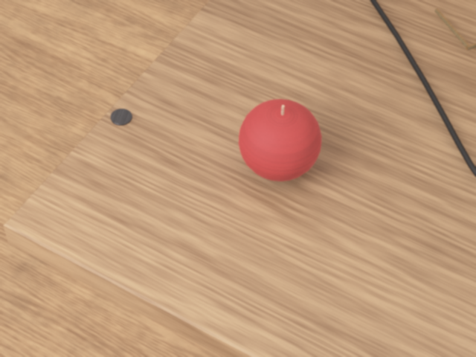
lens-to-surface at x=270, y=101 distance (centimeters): 84.8
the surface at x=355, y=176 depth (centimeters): 87.8
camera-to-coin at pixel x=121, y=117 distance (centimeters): 91.3
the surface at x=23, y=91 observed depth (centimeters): 182.4
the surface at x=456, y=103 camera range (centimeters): 93.9
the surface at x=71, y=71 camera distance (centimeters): 186.2
